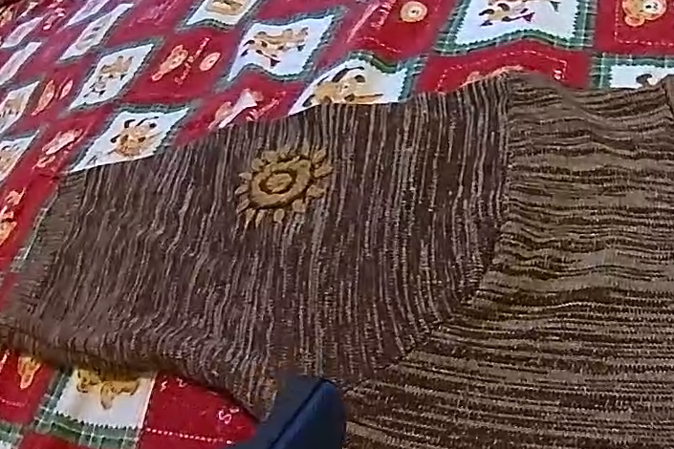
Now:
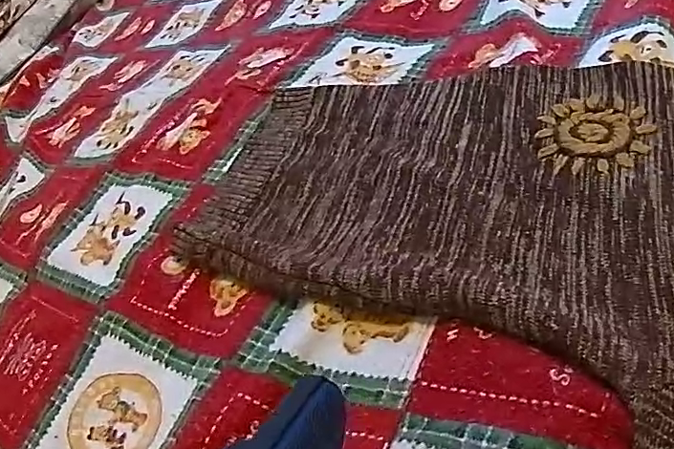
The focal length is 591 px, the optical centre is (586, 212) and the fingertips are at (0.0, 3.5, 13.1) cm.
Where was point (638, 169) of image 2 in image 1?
[308, 214]
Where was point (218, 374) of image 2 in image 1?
[22, 438]
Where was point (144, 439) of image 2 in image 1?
out of view
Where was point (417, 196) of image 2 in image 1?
[146, 264]
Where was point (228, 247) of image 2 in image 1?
[21, 329]
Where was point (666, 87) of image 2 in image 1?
[346, 125]
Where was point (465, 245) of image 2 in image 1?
[175, 305]
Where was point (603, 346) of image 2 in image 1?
[251, 387]
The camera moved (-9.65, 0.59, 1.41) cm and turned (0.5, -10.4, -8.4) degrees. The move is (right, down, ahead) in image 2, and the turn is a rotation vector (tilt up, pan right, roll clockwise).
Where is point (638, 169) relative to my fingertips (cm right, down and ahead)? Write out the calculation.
In image 1: (308, 214)
Lens distortion: too large to triangulate
Depth ~ 24.1 cm
Right of the camera = (x - centre x) * depth / focal length = (638 - 586) * 24.1 / 591 = 2.1 cm
Down from the camera = (y - centre y) * depth / focal length = (169 - 212) * 24.1 / 591 = -1.8 cm
Offset = (right, down, depth) - fingertips = (2.1, -1.8, 24.1) - (0.0, 3.5, 13.1) = (2.1, -5.3, 11.0) cm
Between the fingers? no
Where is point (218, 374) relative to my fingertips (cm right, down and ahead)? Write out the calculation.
In image 1: (22, 438)
Lens distortion: too large to triangulate
Depth ~ 18.9 cm
Right of the camera ~ -14.2 cm
Down from the camera ~ 6.3 cm
Offset = (right, down, depth) - fingertips = (-14.2, 6.3, 18.9) - (0.0, 3.5, 13.1) = (-14.2, 2.8, 5.8) cm
Between the fingers? no
